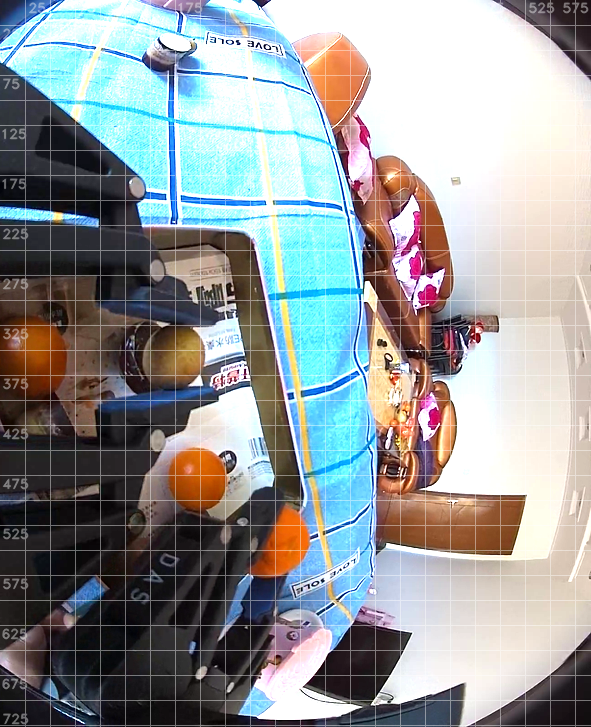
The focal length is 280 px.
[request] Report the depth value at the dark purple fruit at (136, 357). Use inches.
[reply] 4.6 inches
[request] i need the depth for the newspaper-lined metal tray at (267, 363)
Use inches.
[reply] 7.1 inches
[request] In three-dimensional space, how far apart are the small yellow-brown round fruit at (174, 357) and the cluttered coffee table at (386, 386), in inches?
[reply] 62.5 inches
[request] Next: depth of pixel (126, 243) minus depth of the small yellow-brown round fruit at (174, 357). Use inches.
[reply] -1.5 inches
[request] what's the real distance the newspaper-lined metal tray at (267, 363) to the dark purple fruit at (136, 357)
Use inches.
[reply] 3.4 inches
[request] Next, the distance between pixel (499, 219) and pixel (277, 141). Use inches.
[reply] 118.9 inches
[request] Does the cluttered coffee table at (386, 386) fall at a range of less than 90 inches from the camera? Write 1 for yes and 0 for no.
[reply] 1
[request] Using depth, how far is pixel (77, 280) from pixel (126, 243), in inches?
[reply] 3.2 inches
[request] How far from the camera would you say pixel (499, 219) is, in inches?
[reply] 74.1 inches
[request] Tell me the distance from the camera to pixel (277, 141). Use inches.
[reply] 7.6 inches
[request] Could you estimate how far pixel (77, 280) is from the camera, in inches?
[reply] 4.4 inches
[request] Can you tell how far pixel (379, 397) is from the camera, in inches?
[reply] 56.9 inches
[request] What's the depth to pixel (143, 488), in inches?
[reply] 5.4 inches
